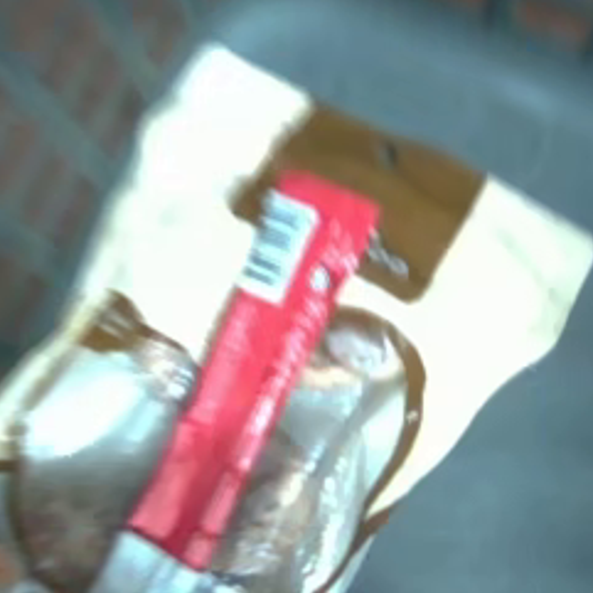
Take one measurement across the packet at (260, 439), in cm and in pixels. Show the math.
True size ≈ 12.8 cm
Opposite edges: (62, 317), (387, 517)
Size in the image = √((387 − 62)² + (517 − 317)²) = 382 px
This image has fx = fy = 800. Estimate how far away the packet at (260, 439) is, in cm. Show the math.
Distance = focal length × true size ÷ size in the image = 800 × 12.8 ÷ 382 = 26.8 cm
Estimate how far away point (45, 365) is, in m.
0.27
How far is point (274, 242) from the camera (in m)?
0.25
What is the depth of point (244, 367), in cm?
24.8
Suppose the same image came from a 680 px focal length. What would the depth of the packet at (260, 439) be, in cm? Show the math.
Distance = focal length × true size ÷ size in the image = 680 × 12.8 ÷ 382 = 22.8 cm
